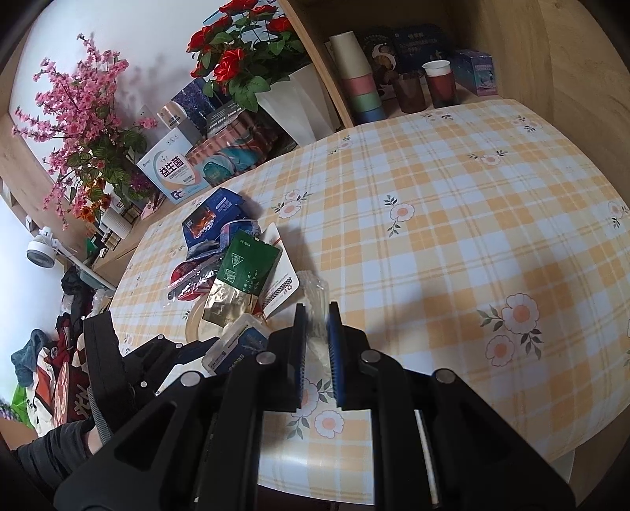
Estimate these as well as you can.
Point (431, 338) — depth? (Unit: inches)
7.1 inches.
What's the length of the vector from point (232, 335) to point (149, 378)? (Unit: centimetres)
9.9 centimetres.
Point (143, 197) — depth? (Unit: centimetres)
96.1 centimetres.
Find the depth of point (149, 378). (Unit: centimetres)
16.4 centimetres.
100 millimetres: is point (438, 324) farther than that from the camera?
Yes.
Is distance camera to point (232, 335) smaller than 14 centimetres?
No.
